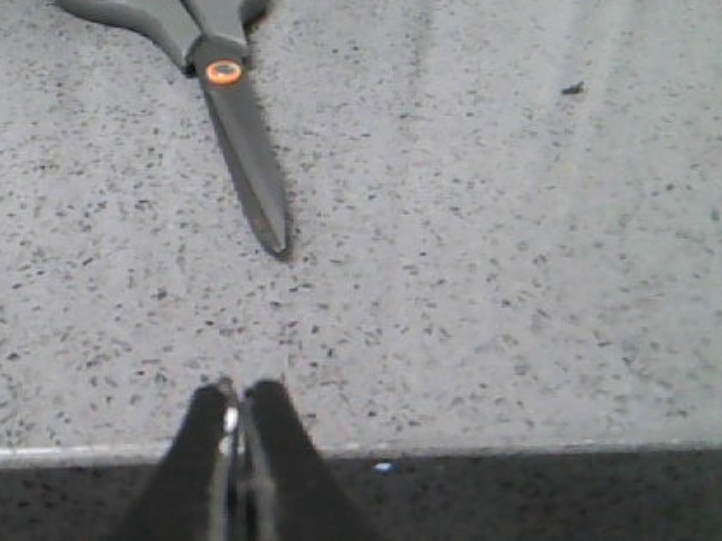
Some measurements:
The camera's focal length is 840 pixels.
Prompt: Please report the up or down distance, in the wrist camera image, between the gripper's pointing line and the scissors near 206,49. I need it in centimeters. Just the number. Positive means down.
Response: -2.4

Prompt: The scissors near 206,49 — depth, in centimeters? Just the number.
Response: 27.9

